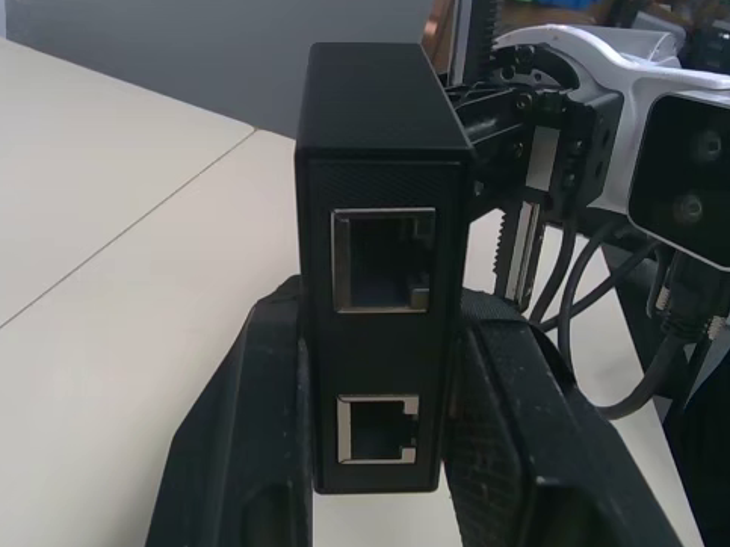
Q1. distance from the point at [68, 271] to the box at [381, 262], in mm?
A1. Roughly 345 millimetres.

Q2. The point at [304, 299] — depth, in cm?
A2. Somewhere near 7.7 centimetres.

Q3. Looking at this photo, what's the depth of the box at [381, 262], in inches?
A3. About 2.9 inches from the camera.

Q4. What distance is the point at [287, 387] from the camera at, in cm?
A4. 6.9 centimetres, roughly.

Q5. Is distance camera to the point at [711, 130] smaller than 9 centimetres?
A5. No

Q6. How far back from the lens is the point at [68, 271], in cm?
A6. Approximately 36.3 centimetres.

